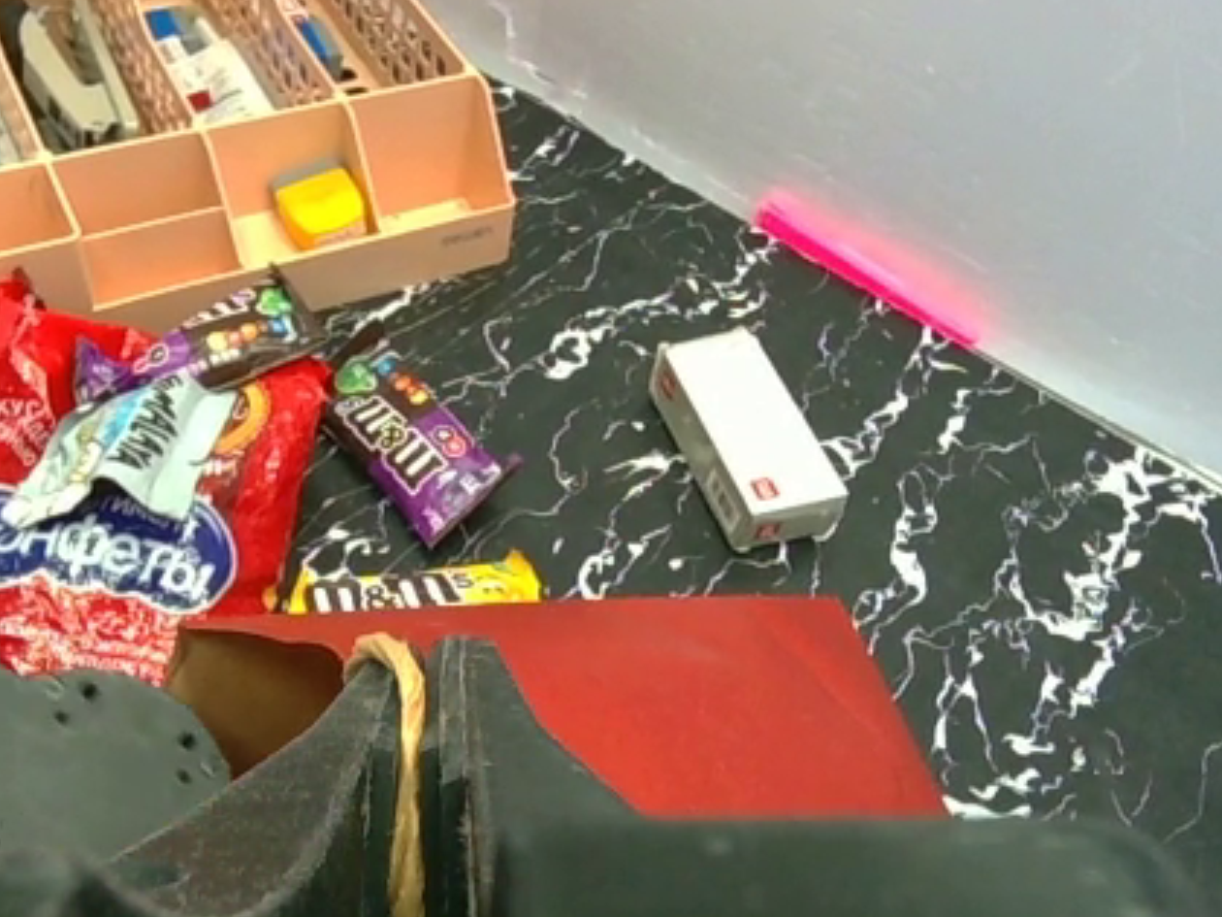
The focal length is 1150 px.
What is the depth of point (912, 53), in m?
0.630
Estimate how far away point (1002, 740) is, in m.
0.524
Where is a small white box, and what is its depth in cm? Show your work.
Position in the image: (763, 473)
Edges: (692, 467), (800, 410)
Size in pixels = √((800 - 692)² + (467 - 410)²) = 122 px
Physical size ≈ 6.2 cm
Distance from the camera = focal length × physical size / size in pixels = 1150 × 6.2 / 122 = 58.4 cm
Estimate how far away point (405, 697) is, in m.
0.128
